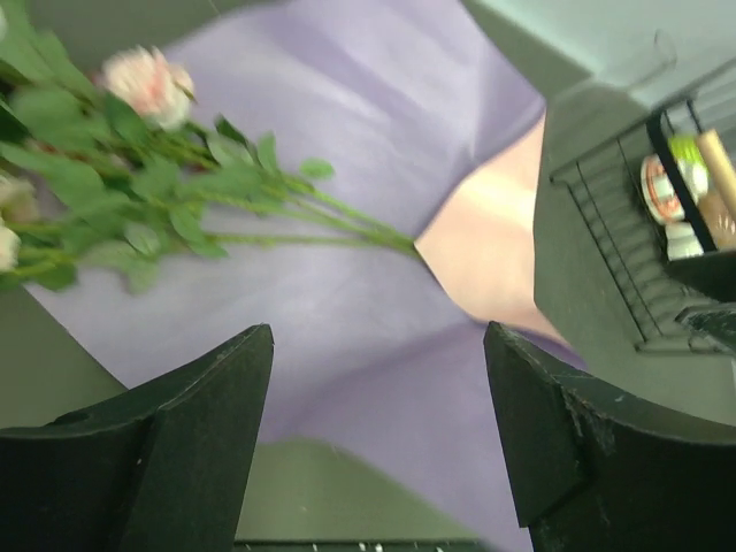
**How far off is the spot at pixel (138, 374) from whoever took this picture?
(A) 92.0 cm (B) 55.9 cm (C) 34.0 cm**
(C)

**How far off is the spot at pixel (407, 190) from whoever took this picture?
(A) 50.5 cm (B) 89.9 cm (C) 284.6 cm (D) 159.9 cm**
(A)

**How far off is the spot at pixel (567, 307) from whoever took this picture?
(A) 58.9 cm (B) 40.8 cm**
(A)

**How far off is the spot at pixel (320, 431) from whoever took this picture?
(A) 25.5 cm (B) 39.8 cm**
(B)

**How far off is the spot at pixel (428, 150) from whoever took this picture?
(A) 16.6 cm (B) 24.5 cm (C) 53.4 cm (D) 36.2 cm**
(C)

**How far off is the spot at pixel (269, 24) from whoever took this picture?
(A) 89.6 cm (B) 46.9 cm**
(B)

